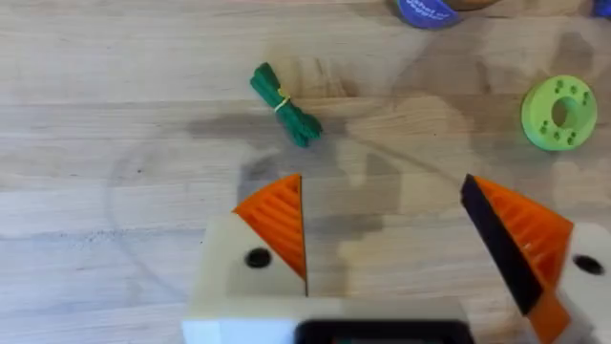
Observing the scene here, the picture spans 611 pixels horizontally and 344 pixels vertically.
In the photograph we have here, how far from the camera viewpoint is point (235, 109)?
0.389 meters

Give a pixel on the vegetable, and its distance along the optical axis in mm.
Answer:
[284, 105], 373 mm

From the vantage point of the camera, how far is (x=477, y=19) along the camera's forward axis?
41.6cm

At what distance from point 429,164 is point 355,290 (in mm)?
177

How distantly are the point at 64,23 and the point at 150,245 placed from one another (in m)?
0.251

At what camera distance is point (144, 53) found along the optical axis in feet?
1.230

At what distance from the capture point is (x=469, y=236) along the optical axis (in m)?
0.433

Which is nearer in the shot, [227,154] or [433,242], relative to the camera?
[227,154]

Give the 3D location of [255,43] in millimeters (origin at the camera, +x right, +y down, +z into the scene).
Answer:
(-53, -147, 388)

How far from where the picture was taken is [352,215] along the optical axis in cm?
41.4

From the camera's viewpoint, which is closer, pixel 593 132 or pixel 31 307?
pixel 31 307

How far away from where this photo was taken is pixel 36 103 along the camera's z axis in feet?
1.199

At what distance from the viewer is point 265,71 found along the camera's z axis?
14.61 inches

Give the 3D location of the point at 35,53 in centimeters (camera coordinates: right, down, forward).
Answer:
(-27.9, -12.7, 36.3)

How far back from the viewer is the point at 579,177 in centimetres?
44.5

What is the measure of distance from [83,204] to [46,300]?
11.4cm

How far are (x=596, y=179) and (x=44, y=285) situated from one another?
673 mm

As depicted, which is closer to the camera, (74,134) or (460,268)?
(74,134)
